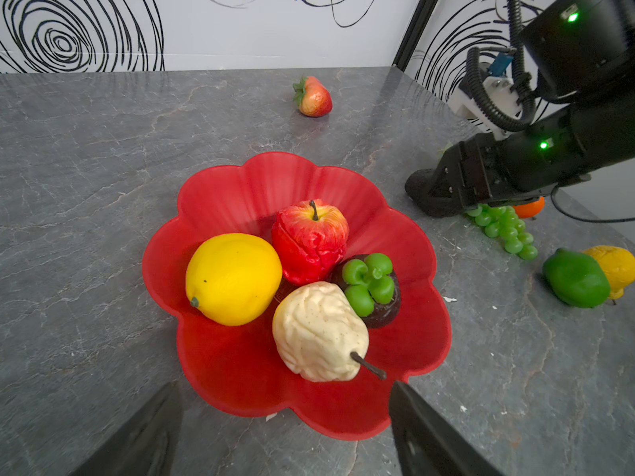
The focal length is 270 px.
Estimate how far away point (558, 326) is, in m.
0.30
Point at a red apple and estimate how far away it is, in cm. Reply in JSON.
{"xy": [309, 230], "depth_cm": 21.9}
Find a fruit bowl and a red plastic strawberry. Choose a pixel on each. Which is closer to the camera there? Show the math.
Fruit bowl: pixel (232, 199), depth ≈ 27.9 cm
Red plastic strawberry: pixel (312, 95), depth ≈ 43.2 cm
Compare the depths: 27.9 < 43.2
Closer to the camera: fruit bowl
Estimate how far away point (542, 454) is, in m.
0.22
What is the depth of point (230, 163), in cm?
35.6
